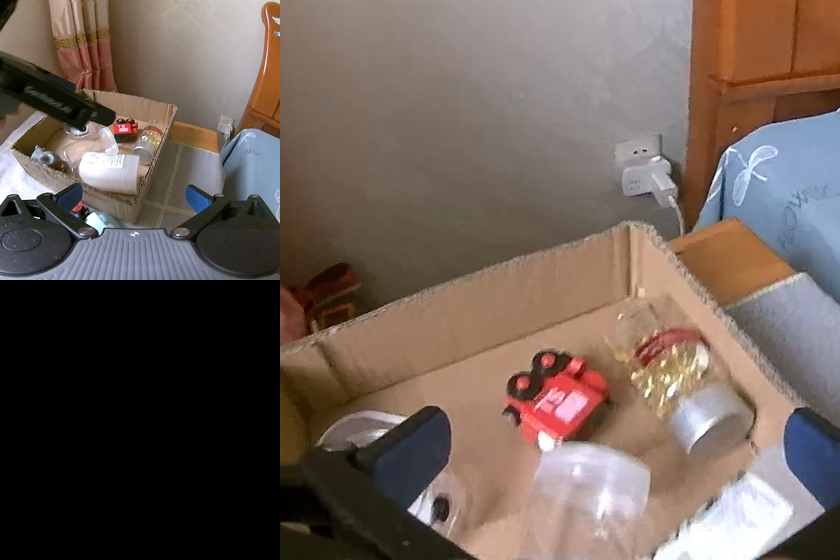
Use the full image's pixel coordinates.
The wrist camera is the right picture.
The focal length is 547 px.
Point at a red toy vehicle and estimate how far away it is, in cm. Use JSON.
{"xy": [555, 401], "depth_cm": 28.1}
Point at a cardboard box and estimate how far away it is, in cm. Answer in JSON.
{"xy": [449, 291], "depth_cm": 30.3}
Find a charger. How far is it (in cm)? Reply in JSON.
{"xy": [646, 167], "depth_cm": 94.3}
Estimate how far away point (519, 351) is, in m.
0.34
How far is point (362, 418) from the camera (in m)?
0.26
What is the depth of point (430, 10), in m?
0.65
